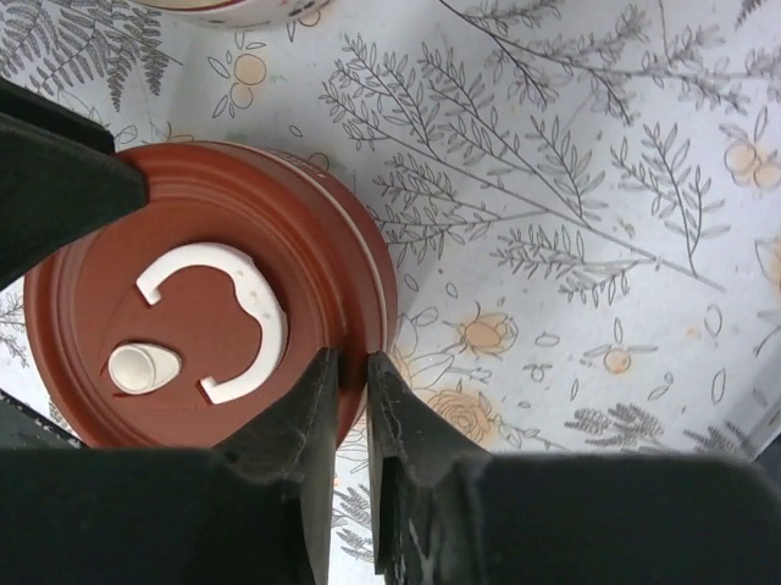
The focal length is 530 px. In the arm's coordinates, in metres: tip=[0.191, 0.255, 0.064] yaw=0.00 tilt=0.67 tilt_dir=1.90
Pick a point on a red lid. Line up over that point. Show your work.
Red lid: pixel (244, 198)
Where the gripper would land: (383, 321)
Offset right in the picture ≈ -0.030 m
Offset up in the picture ≈ 0.046 m
Picture right, in the arm's axes = (cos(yaw), sin(yaw)) = (cos(0.00), sin(0.00)) = (1.000, 0.000)
Picture up, in the arm's axes = (-sin(yaw), cos(yaw)) = (0.000, 1.000)
Move = offset right × picture right + offset up × picture up = -0.030 × (1.000, 0.000) + 0.046 × (0.000, 1.000) = (-0.030, 0.046) m
Goal = tip + move = (0.191, 0.255) + (-0.030, 0.046) = (0.161, 0.301) m
Length of the move = √((-0.030)² + 0.046²) = 0.055 m
Lined up to begin with (within 0.02 m)? 0.055 ≥ 0.02, so no
